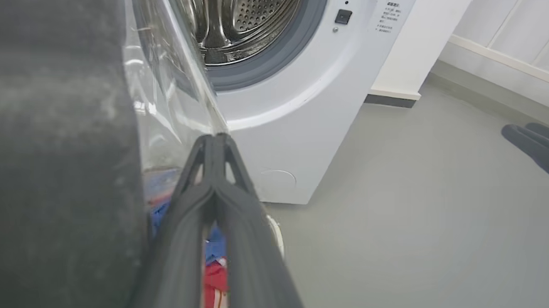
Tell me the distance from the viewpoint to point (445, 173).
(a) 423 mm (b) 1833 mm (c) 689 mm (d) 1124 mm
d
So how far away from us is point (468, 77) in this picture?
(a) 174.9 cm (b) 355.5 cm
a
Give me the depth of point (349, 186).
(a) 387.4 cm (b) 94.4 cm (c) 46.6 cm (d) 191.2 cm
b
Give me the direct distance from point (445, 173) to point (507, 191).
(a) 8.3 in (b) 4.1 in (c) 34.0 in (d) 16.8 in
a
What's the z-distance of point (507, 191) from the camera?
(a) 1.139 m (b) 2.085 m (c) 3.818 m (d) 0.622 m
a
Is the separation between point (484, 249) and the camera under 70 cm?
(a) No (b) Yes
a
